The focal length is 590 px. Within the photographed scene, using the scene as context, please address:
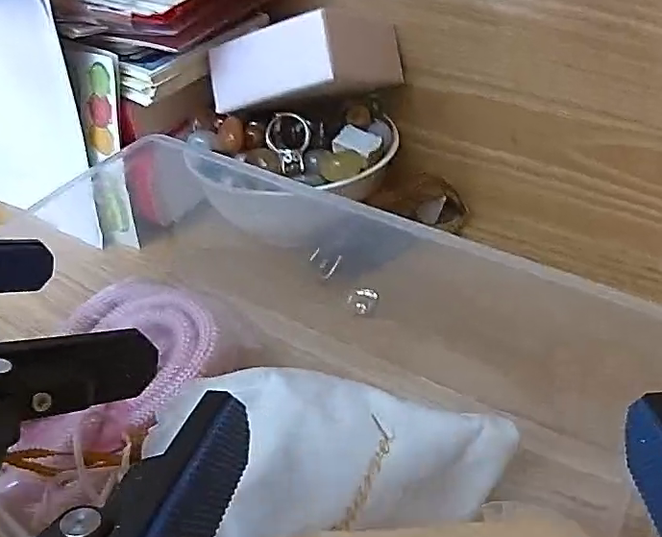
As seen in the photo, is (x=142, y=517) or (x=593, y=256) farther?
(x=593, y=256)

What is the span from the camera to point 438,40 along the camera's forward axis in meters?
0.288

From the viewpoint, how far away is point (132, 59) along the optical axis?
0.268 m

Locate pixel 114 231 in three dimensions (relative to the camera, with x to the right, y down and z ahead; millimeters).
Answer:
(-122, -19, 317)

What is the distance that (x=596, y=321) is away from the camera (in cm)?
17.6

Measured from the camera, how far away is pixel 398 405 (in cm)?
17.6

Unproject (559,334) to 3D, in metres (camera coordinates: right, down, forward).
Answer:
(0.076, 0.023, 0.189)

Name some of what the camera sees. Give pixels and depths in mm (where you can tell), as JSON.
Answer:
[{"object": "white drawstring pouch", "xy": [348, 468], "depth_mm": 154}, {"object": "bagged pink rope", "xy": [156, 324]}, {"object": "clear plastic bin", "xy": [540, 305]}]

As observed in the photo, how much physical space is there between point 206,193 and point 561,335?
0.175 meters

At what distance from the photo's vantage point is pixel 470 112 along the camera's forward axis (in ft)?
0.988

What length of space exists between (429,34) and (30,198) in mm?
257

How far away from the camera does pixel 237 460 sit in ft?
0.358

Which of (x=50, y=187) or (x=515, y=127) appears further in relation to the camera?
(x=50, y=187)

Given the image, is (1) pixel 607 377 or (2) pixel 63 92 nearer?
(1) pixel 607 377

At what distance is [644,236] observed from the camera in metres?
0.286

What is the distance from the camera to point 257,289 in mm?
288

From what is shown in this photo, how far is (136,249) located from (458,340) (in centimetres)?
18.7

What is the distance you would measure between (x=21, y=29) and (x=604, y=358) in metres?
0.301
